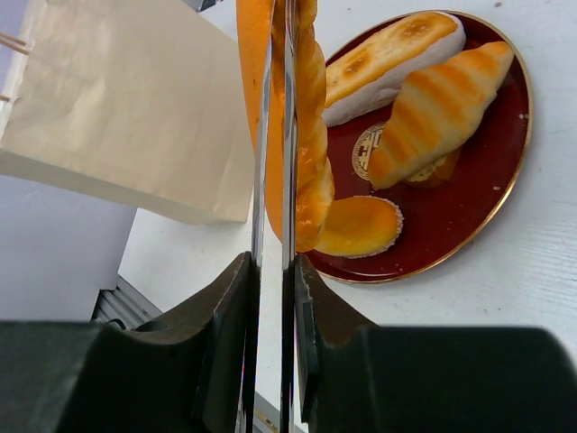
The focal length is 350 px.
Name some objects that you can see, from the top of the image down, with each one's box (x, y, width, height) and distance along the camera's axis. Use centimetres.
beige paper bag: [0, 0, 254, 223], 40.5 cm
dark red plate: [307, 11, 226, 271], 33.2 cm
croissant bread: [323, 11, 143, 115], 37.8 cm
small yellow bread: [368, 41, 146, 148], 28.6 cm
small yellow bread: [316, 196, 87, 62], 33.4 cm

